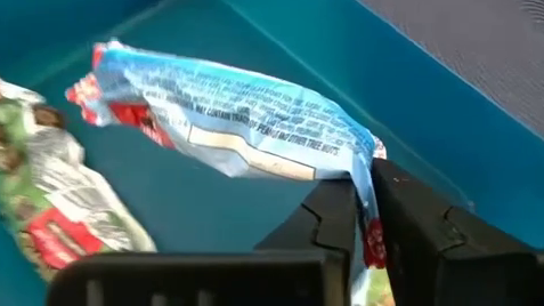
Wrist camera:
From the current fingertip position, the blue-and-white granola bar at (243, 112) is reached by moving three centimetres left, two centimetres up and one centimetre back.
